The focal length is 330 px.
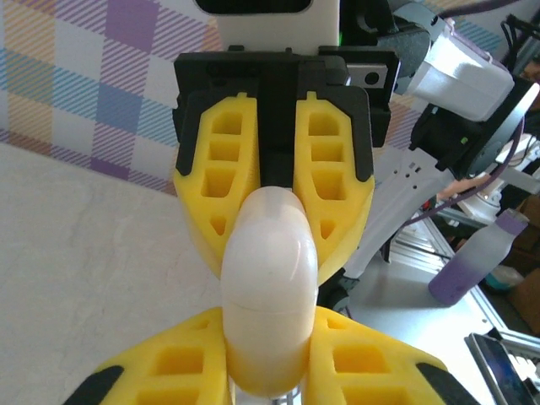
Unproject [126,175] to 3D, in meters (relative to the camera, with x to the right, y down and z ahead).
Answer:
(-0.328, -0.067, 0.778)

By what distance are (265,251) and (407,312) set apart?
2.380 ft

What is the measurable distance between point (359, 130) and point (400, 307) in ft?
2.231

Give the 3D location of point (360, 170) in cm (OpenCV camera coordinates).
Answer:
(3.0, -1.0, 10.3)

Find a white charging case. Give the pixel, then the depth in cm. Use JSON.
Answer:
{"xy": [268, 278], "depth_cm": 6.2}

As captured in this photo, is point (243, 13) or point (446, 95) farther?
point (446, 95)

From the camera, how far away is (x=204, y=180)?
0.346 feet

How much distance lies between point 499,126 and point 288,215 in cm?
39.9

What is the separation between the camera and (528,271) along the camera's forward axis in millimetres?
2736

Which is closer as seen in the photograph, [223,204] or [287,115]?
[223,204]

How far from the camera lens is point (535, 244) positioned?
260.5cm

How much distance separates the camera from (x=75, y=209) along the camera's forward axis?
0.584 meters

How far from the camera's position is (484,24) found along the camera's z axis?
0.634 m

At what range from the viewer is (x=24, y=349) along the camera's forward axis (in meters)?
0.380

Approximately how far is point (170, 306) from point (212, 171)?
1.449 ft

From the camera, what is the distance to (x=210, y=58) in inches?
5.23

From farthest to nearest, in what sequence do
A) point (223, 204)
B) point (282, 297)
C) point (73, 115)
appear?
point (73, 115)
point (223, 204)
point (282, 297)

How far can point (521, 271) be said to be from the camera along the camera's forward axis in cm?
274.3
